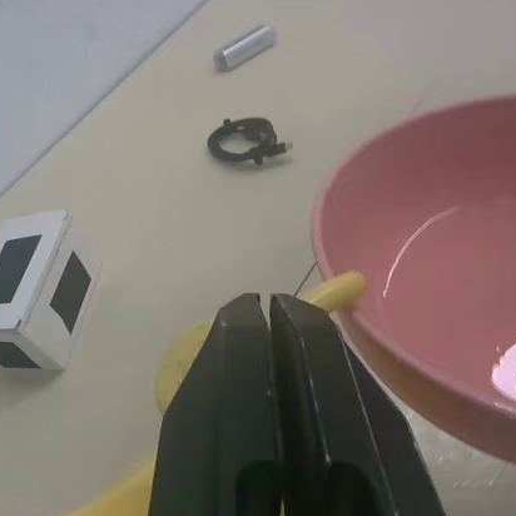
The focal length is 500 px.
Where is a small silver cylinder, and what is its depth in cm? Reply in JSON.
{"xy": [259, 40], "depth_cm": 60.6}
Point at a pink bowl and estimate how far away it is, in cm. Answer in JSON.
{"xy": [481, 217], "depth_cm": 21.0}
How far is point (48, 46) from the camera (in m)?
0.599
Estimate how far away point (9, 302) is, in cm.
36.5
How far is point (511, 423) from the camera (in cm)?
11.3
